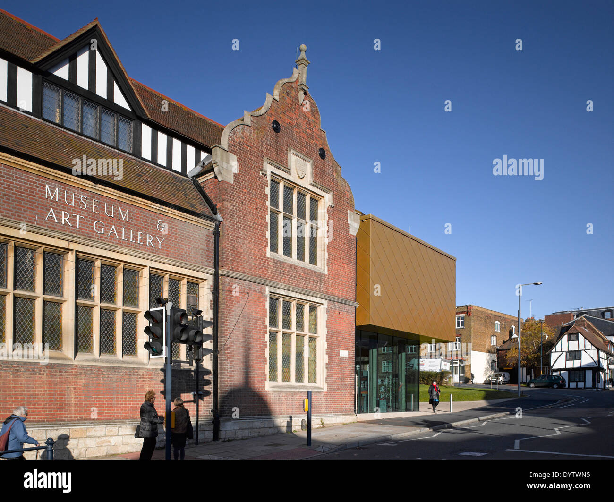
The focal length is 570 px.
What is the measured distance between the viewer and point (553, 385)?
64.7 meters

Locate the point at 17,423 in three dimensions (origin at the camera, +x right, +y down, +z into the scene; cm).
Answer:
(-491, 293, 970)

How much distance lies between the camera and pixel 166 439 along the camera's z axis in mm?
11336

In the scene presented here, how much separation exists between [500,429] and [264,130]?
13.2 metres

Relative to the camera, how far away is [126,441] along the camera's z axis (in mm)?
14117

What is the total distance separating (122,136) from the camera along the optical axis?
16906 millimetres

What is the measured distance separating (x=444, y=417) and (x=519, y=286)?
22668 millimetres

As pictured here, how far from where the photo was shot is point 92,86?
16.1 meters

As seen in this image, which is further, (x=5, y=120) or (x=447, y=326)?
(x=447, y=326)

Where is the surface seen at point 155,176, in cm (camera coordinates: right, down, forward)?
(-450, -220, 1700)

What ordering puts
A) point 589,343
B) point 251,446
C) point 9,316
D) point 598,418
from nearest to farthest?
1. point 9,316
2. point 251,446
3. point 598,418
4. point 589,343

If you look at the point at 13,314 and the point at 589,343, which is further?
the point at 589,343

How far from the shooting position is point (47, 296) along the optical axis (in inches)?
516

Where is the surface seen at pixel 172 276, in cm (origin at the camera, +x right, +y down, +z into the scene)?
(-382, 72, 1627)

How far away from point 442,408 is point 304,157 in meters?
18.9

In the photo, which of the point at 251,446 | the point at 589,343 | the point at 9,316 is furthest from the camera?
the point at 589,343

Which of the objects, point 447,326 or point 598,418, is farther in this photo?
point 447,326

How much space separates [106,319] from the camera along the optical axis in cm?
1447

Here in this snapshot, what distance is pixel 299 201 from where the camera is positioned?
21031 mm

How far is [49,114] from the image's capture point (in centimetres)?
1498

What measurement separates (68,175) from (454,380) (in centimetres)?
6340

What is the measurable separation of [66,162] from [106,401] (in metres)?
5.86
